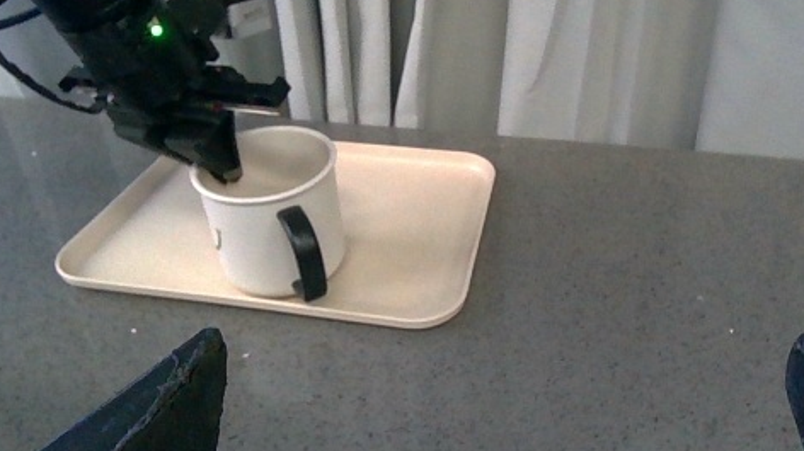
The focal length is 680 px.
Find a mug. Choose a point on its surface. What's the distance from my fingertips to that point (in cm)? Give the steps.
Where the fingertips would meet: pixel (505, 352), depth ≈ 10.0 cm
Mug: pixel (268, 215), depth ≈ 42.1 cm
Ahead = object depth − fingertip depth = 42.1 − 10.0 = 32.1 cm
Right of the fingertips ≈ -12.2 cm
Down from the fingertips ≈ -1.3 cm
Distance = √(ahead² + right² + down²) = √(32.1² + (-12.2)² + (-1.3)²) = 34.4 cm
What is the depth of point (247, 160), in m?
0.490
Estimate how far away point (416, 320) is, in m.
0.443
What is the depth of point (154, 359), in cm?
42.5
